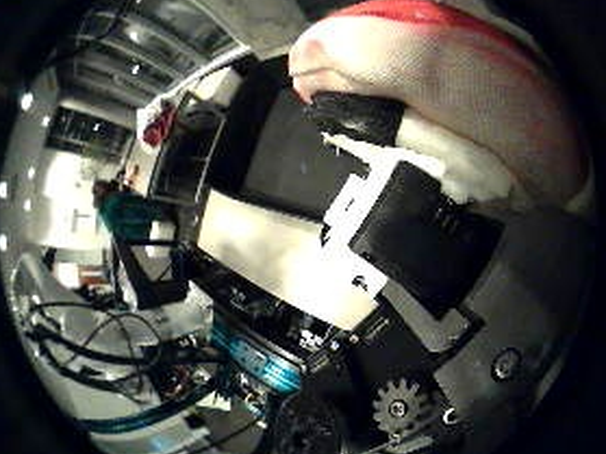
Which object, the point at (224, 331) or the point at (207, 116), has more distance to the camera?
It would be the point at (207, 116).
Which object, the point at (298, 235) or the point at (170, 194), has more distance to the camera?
It would be the point at (170, 194).
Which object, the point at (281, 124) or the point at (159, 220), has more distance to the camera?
It would be the point at (159, 220).
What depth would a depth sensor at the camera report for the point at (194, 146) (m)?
About 1.71 m from the camera.
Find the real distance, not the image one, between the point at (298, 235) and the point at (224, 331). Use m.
Looks like 0.36 m.
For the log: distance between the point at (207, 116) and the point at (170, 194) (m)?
approx 1.20 m
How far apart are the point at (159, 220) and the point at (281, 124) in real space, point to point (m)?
I get 2.03 m.
